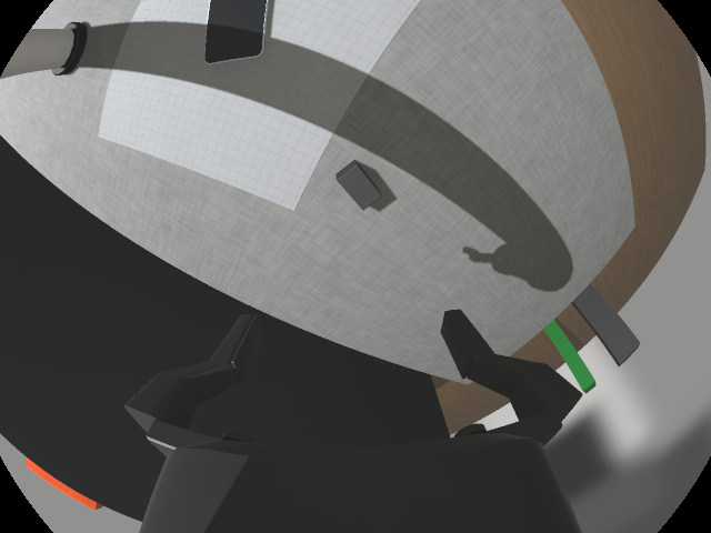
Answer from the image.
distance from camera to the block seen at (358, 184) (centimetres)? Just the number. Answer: 27.4
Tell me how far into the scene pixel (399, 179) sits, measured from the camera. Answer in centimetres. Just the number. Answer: 30.4
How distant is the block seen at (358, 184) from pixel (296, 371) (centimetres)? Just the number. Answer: 43.3
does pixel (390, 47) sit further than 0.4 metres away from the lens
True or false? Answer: false
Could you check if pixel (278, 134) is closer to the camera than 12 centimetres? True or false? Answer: false
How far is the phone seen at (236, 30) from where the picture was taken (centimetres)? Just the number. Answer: 16.4
